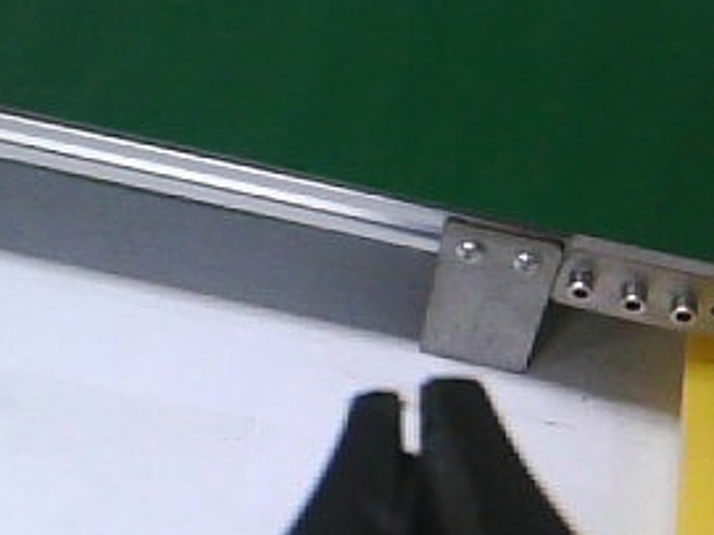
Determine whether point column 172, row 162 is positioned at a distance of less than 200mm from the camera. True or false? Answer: False.
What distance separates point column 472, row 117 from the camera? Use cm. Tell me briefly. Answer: The estimated depth of point column 472, row 117 from the camera is 36.7cm.
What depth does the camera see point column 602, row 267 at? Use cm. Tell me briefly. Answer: Relative to the camera, point column 602, row 267 sits at a depth of 34.6cm.
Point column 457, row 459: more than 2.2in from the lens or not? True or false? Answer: True.
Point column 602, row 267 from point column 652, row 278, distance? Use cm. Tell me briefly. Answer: The actual distance between point column 602, row 267 and point column 652, row 278 is close to 1.4cm.
